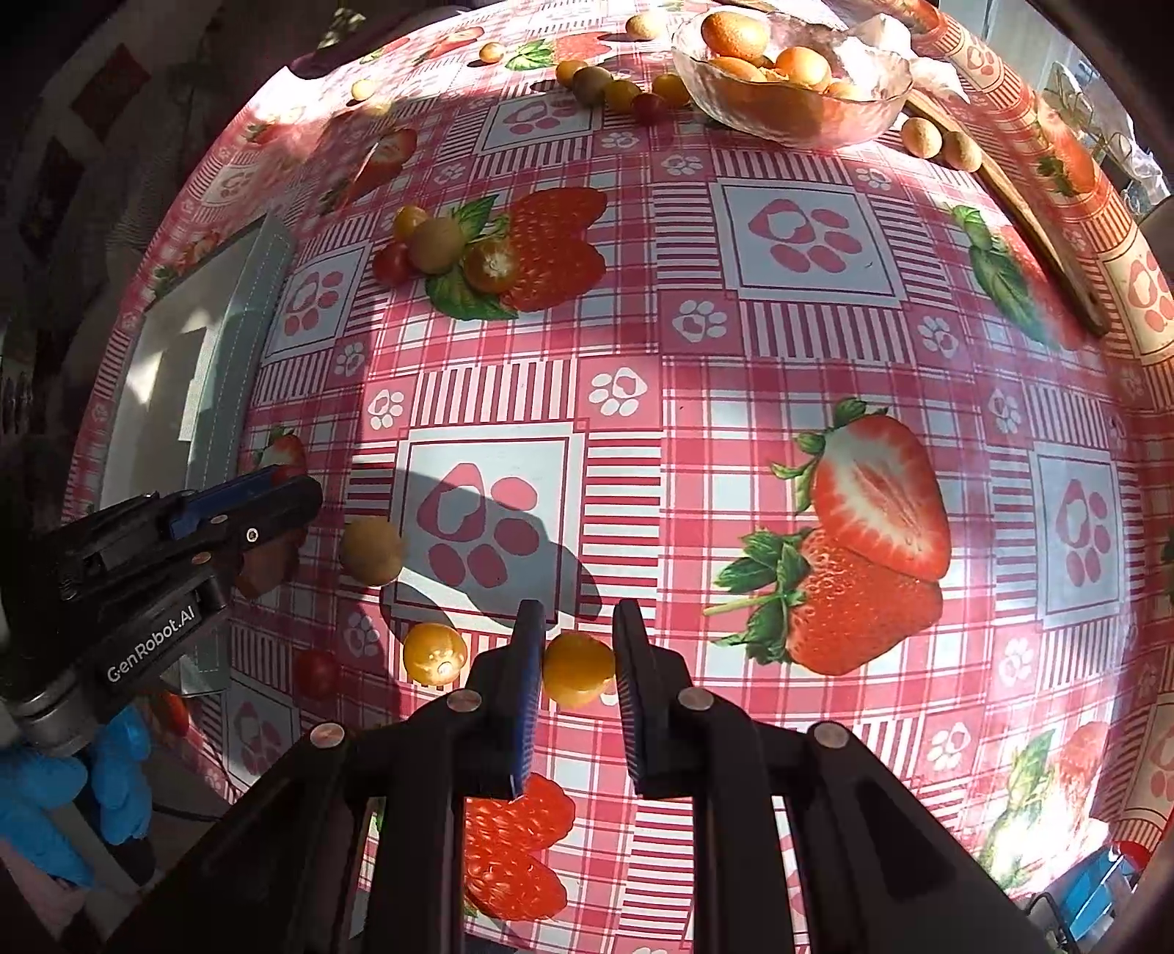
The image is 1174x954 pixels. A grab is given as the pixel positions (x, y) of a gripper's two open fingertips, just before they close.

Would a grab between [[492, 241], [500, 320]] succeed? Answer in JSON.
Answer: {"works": true}

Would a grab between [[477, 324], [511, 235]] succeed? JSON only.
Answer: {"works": true}

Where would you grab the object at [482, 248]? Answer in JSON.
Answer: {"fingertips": [[453, 306], [544, 248]]}

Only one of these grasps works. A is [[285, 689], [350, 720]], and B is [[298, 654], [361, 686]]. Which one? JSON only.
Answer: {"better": "B", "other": "slips"}

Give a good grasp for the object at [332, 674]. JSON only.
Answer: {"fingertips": [[316, 623], [340, 723]]}

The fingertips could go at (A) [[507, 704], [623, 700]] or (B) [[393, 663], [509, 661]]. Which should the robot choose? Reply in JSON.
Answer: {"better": "B", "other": "misses"}

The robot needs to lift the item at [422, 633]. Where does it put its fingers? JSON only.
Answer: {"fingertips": [[429, 592], [462, 711]]}

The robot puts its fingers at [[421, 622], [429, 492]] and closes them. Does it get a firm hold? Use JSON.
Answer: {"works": false, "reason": "slips"}

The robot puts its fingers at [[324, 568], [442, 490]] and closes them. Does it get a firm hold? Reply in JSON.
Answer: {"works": true}

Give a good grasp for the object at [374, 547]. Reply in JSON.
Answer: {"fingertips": [[380, 613], [393, 491]]}

